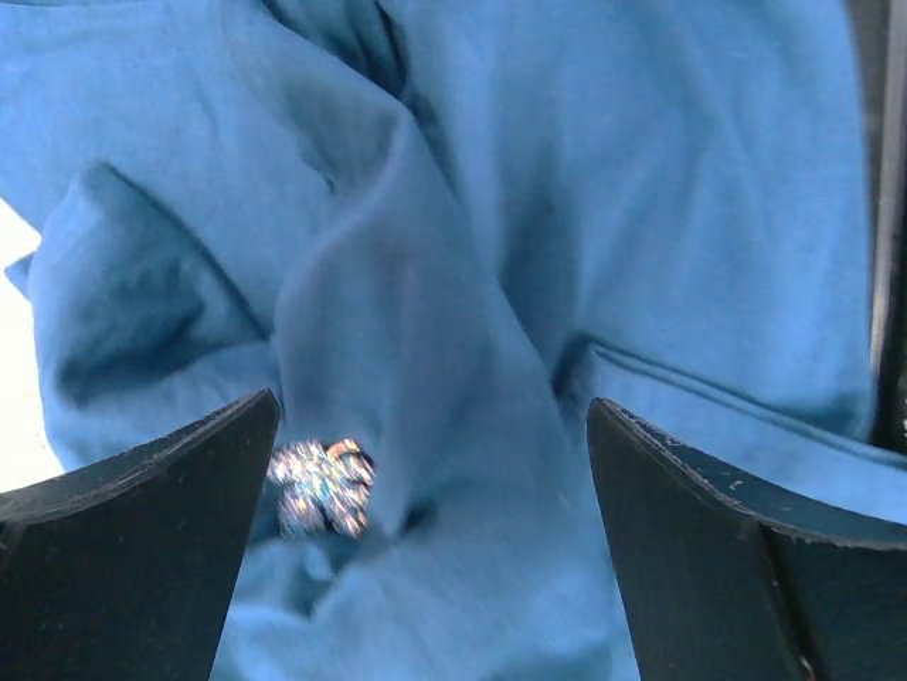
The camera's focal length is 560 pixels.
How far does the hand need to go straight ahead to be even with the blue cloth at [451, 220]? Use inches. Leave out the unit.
1.4
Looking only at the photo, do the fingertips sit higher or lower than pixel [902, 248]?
Lower.
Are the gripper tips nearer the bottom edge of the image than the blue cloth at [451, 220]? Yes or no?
Yes.
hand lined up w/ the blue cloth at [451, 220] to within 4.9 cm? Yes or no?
Yes.
